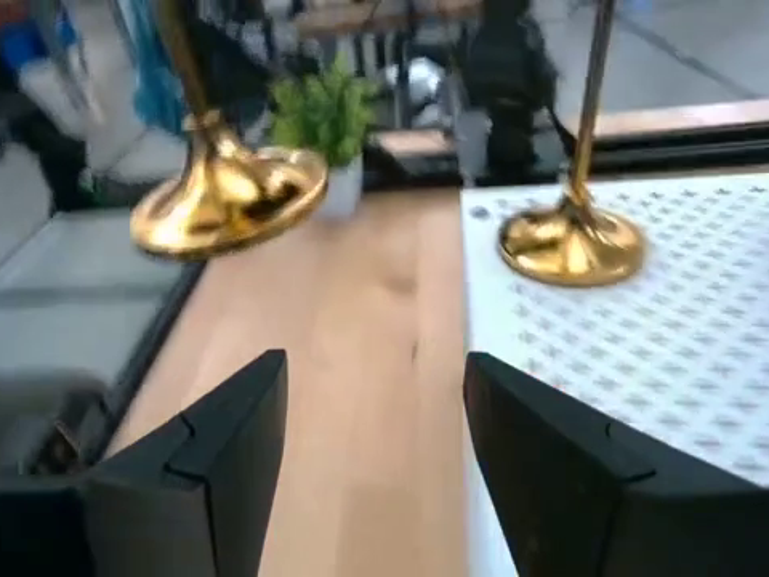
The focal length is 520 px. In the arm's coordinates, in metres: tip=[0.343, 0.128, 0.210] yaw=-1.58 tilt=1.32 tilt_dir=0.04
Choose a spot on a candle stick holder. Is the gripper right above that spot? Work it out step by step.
Candle stick holder: at (571, 246)
Spot straight below the gripper: (407, 538)
Error right in the image ~ 0.089 m
Error up in the image ~ 0.125 m
Image right, in the arm's axes = (cos(yaw), sin(yaw)) = (cos(-1.58), sin(-1.58)) = (-0.009, -1.000)
Image up, in the arm's axes = (-sin(yaw), cos(yaw)) = (1.000, -0.009)
Move = error right * image right + error up * image up = 0.089 * (-0.009, -1.000) + 0.125 * (1.000, -0.009) = (0.124, -0.090) m
Target = tip + move = (0.343, 0.128) + (0.124, -0.090) = (0.467, 0.038) m
Distance to move = sqrt(0.124**2 + (-0.090)**2) = 0.153 m
Lined up (within 0.02 m)? 0.153 >= 0.02, so no
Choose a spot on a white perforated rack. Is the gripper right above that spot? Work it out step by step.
White perforated rack: at (699, 350)
Spot straight below the gripper: (407, 538)
Error right in the image ~ 0.110 m
Error up in the image ~ 0.060 m
Image right, in the arm's axes = (cos(yaw), sin(yaw)) = (cos(-1.58), sin(-1.58)) = (-0.009, -1.000)
Image up, in the arm's axes = (-sin(yaw), cos(yaw)) = (1.000, -0.009)
Move = error right * image right + error up * image up = 0.110 * (-0.009, -1.000) + 0.060 * (1.000, -0.009) = (0.059, -0.111) m
Target = tip + move = (0.343, 0.128) + (0.059, -0.111) = (0.402, 0.017) m
Distance to move = sqrt(0.059**2 + (-0.111)**2) = 0.126 m
Lined up (within 0.02 m)? 0.126 >= 0.02, so no
